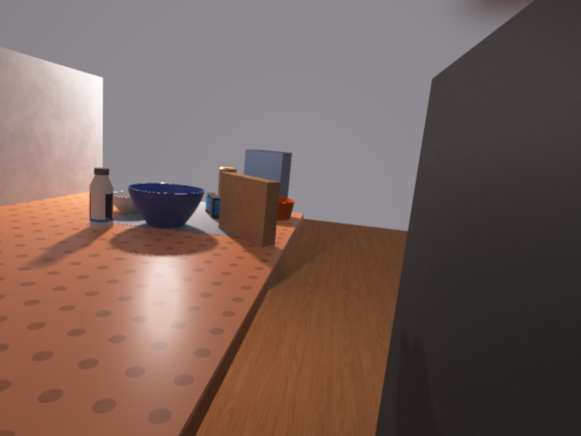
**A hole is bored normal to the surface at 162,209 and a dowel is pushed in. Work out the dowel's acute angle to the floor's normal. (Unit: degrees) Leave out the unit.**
63

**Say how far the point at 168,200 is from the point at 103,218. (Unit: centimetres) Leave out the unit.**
14

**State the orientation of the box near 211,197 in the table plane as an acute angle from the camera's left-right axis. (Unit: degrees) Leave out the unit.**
67

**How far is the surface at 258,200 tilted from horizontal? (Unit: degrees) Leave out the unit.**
90

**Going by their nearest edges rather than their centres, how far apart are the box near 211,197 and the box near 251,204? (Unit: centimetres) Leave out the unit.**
10

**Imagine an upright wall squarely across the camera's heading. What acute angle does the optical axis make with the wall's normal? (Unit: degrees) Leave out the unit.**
11

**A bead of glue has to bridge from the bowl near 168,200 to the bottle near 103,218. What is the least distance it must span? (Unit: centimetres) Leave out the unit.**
3

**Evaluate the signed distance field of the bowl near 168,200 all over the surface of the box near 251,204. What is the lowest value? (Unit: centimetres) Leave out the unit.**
4

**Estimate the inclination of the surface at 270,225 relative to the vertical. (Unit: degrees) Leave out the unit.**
0

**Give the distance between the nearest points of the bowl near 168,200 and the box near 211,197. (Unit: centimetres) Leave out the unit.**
6

